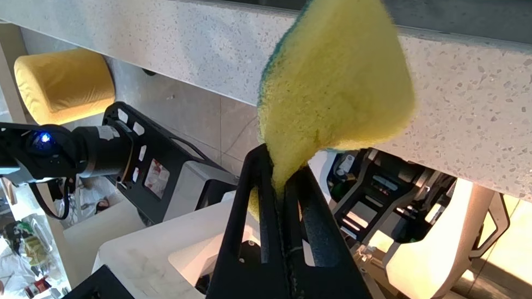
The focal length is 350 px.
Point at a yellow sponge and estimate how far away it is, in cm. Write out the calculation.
Pixel: (64, 78)
Opposite edges: (60, 52), (70, 121)
Apparent span = sqrt((70 - 60)^2 + (121 - 52)^2) = 70 px
Real span: about 40.8 cm
Distance = focal length * real span / apparent span = 350 * 40.8 / 70 = 204.0 cm
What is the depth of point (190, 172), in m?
0.542
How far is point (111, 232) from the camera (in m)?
1.937
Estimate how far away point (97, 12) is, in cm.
53.5
